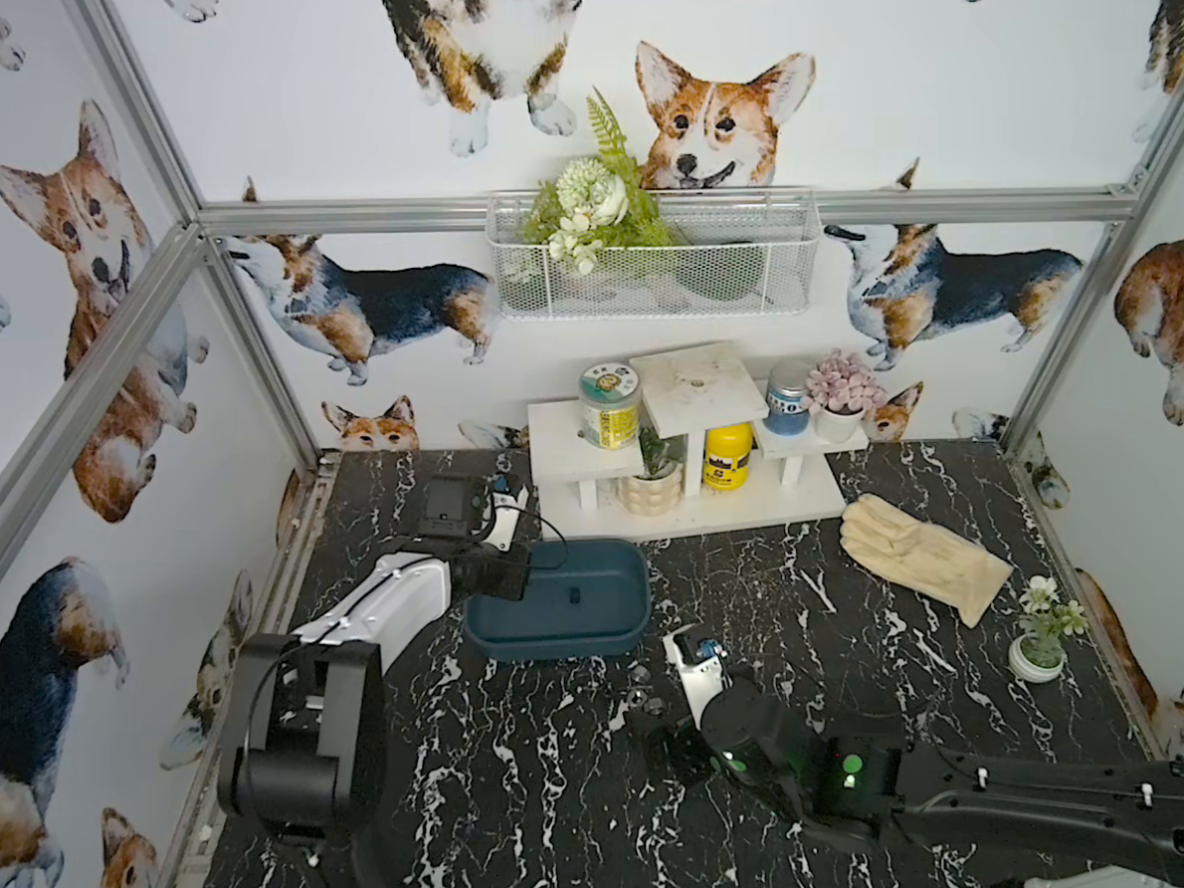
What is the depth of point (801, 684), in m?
0.97
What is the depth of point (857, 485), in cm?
119.4
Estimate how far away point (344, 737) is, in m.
0.49
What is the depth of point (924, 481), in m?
1.20
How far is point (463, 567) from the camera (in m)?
0.72
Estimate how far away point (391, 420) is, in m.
1.23
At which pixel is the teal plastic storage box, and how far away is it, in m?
(592, 599), 1.054 m
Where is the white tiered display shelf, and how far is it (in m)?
(705, 451), 1.098 m
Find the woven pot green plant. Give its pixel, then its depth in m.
(657, 491), 1.081 m
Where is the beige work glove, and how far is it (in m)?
(945, 567), 1.084 m
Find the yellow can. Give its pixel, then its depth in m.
(729, 448), 1.095 m
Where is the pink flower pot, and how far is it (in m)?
(839, 393), 0.946 m
